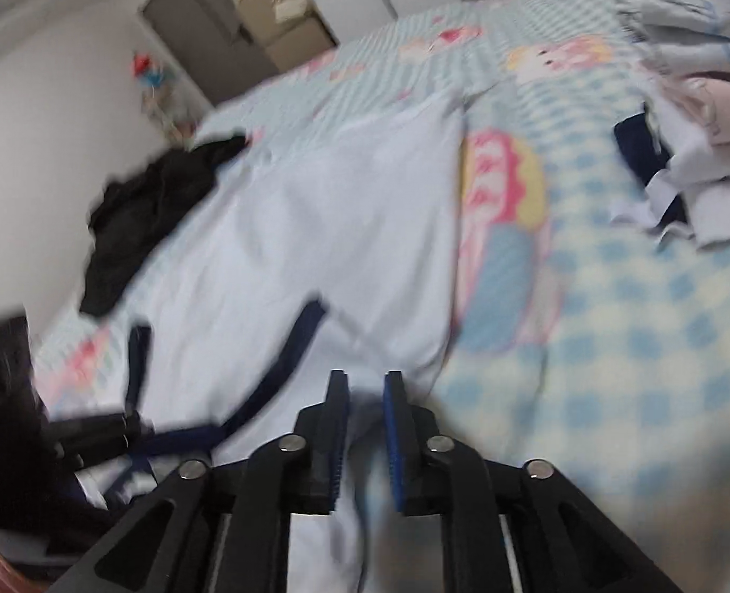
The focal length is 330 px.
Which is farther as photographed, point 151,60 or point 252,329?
point 151,60

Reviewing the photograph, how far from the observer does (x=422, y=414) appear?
3.73 inches

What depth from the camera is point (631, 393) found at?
0.285 ft

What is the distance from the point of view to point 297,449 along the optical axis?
0.076m

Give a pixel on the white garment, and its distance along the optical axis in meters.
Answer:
(338, 217), 0.245 meters

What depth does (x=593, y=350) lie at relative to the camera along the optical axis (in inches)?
4.22

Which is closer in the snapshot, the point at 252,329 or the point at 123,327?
the point at 252,329

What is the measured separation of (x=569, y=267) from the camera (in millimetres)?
140

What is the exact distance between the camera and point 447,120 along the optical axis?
0.796ft

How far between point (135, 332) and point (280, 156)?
0.973 feet

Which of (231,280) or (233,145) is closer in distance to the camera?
(231,280)

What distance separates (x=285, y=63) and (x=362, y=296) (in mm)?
2293

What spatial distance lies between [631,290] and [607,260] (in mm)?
23

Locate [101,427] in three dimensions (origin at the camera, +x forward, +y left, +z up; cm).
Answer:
(11.9, 13.8, -6.9)

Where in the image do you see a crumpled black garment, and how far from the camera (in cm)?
(152, 212), 45.9 cm

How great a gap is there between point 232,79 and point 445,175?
10.041ft

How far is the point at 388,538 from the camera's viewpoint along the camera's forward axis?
0.307ft

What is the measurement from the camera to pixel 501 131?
225 millimetres

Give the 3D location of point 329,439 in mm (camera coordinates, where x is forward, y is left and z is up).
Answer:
(83, 10, -39)
